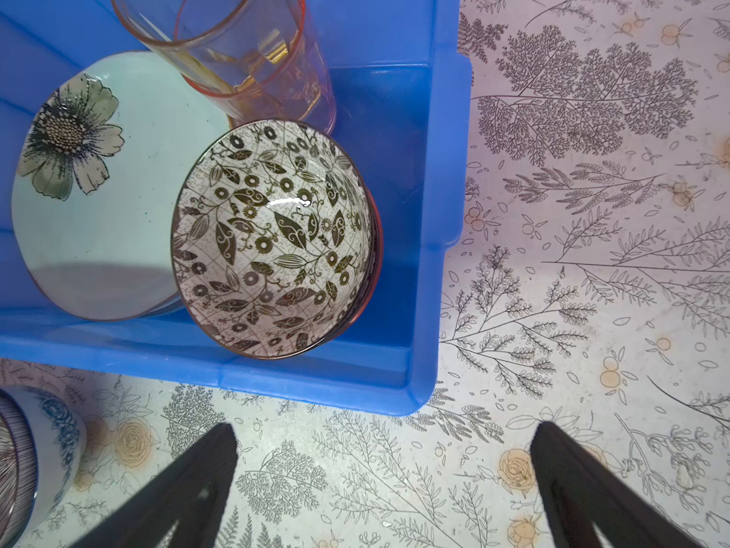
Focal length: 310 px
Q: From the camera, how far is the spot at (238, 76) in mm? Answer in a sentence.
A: The camera is 162mm from the spot at (238, 76).
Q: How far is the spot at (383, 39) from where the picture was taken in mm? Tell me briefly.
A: Looks like 227mm.
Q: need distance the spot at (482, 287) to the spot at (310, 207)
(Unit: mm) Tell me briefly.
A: roughly 138mm
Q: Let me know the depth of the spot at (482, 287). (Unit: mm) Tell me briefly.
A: Maybe 231mm.
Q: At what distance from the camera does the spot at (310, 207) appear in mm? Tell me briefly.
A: Roughly 209mm from the viewpoint.
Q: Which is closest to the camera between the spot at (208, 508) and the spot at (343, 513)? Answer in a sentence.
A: The spot at (208, 508) is nearer the lens.
